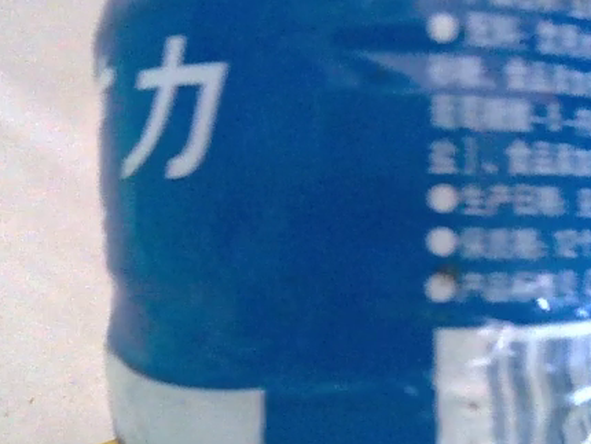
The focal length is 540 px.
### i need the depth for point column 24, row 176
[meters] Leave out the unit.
0.252

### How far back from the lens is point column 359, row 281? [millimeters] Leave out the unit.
54

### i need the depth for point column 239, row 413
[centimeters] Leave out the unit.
5.4

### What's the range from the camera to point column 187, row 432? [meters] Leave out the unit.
0.057

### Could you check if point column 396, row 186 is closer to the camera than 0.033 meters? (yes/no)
no

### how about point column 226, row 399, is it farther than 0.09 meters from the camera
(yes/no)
no

